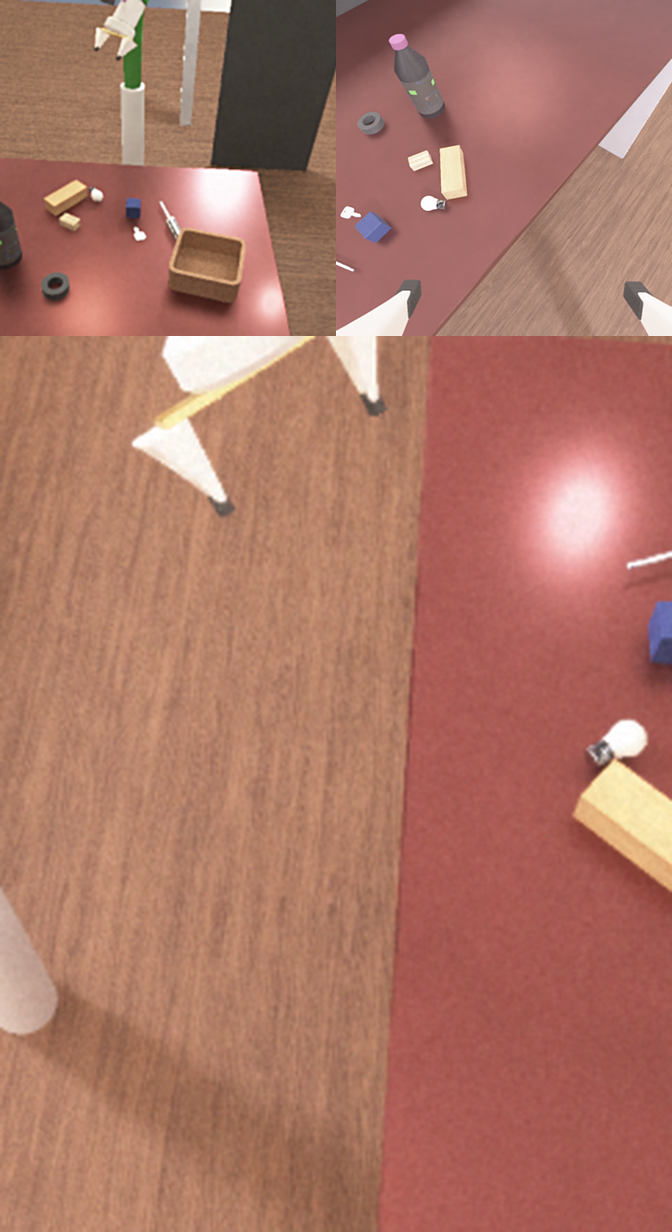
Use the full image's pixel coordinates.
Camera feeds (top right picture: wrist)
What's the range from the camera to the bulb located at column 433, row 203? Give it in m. About 0.447 meters
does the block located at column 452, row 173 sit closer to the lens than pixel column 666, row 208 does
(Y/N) Y
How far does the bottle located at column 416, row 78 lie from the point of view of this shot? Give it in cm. About 49.0 centimeters
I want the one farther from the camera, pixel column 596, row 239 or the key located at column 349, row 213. Pixel column 596, row 239
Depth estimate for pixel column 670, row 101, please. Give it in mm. About 1605 millimeters
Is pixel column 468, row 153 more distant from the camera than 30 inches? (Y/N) N
